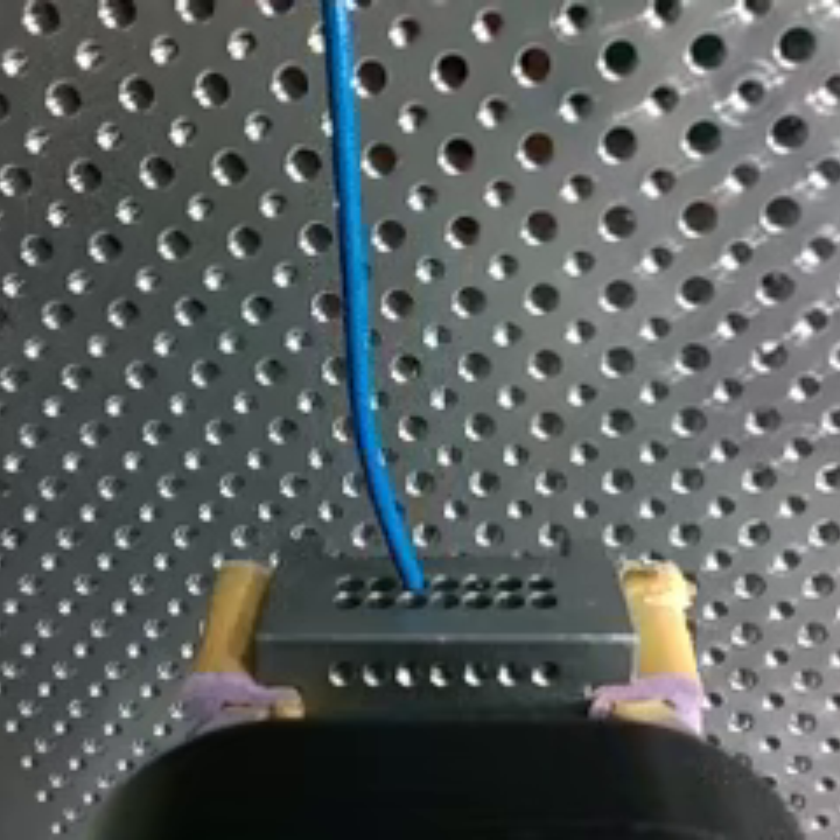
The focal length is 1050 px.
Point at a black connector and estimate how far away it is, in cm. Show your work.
Position in the image: (442, 649)
Endpoints: (258, 625), (632, 640)
Size in pixels = √((632 - 258)² + (640 - 625)²) = 374 px
Actual size ≈ 4.1 cm
Depth = focal length × actual size / size in pixels = 1050 × 4.1 / 374 = 11.5 cm
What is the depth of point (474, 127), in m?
0.264
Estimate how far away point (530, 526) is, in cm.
33.1
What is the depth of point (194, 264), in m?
0.295
